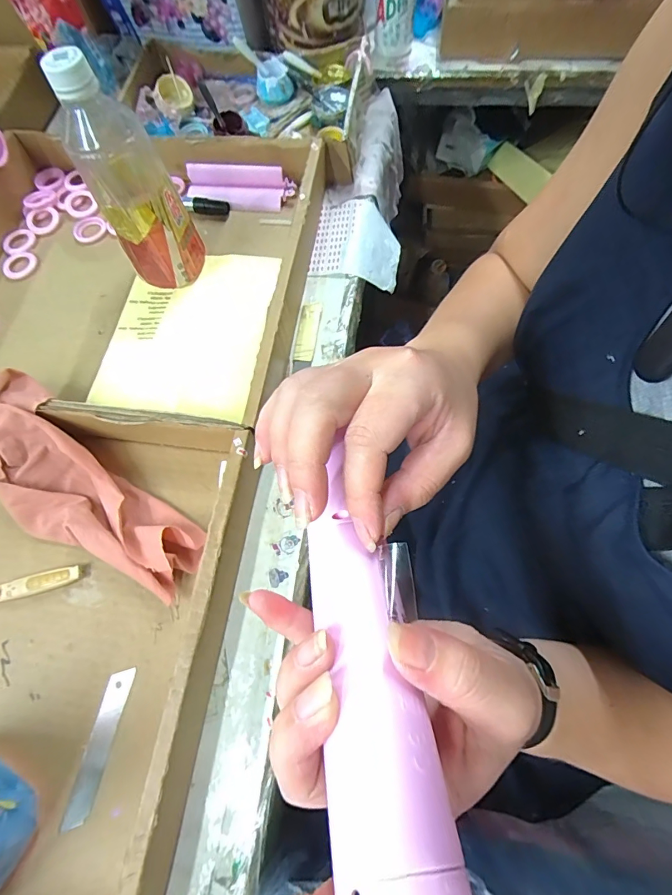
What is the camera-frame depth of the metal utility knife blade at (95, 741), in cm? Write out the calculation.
Edges: (123, 670), (71, 830)
True span across the view ≈ 12.0 cm
Apparent span = √((123 − 71)² + (830 − 670)²) = 168 px
Focal length ≈ 420 px
Depth = focal length × true span ÷ apparent span = 420 × 12.0 ÷ 168 = 30.0 cm
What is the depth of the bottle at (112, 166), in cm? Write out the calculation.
Edges: (54, 49), (187, 286)
True span across the view ≈ 24.2 cm
Apparent span = √((187 − 54)² + (286 − 49)²) = 272 px
Depth = focal length × true span ÷ apparent span = 420 × 24.2 ÷ 272 = 37.4 cm
